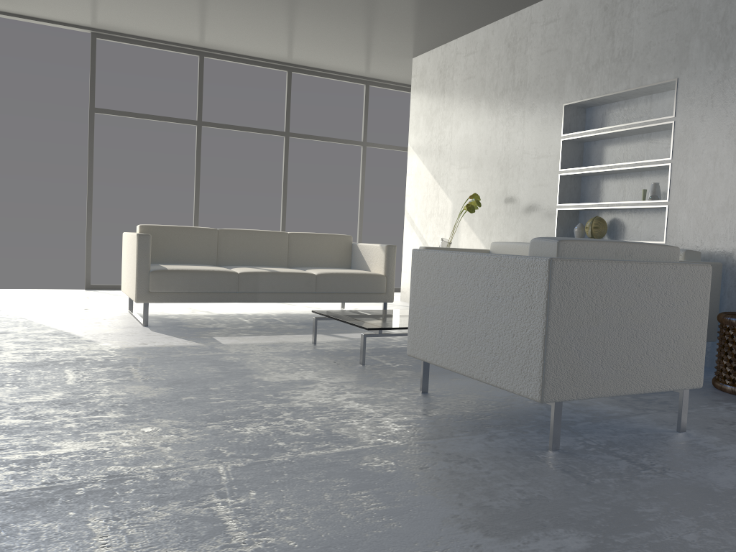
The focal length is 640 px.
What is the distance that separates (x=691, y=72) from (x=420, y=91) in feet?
10.1

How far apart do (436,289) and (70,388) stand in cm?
145

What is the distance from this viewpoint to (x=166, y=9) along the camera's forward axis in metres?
5.44

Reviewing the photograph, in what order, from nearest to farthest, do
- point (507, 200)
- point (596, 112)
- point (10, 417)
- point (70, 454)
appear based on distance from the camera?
1. point (70, 454)
2. point (10, 417)
3. point (596, 112)
4. point (507, 200)

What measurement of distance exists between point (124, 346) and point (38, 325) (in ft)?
3.11

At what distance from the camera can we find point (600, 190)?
458 cm

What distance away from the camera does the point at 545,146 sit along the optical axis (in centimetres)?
479

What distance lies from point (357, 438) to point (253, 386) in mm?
761

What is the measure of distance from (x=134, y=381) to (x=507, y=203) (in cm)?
346

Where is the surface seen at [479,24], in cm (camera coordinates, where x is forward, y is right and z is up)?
(543, 95, 214)

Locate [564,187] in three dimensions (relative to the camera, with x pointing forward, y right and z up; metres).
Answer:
(4.67, 1.44, 0.65)

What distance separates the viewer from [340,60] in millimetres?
6721

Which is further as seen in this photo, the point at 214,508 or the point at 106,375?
the point at 106,375

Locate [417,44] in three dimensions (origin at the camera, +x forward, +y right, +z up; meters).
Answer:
(6.08, 0.48, 2.20)

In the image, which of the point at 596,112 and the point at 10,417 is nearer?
the point at 10,417

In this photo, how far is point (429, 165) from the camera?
6.22 m

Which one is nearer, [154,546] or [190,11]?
[154,546]

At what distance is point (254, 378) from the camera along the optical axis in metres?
2.75

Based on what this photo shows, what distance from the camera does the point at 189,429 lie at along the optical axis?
78.8 inches

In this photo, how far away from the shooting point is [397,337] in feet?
13.5

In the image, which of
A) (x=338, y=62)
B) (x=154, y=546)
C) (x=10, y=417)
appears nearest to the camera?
(x=154, y=546)

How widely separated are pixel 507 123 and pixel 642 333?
3.43 m

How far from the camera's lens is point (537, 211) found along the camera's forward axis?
485 cm
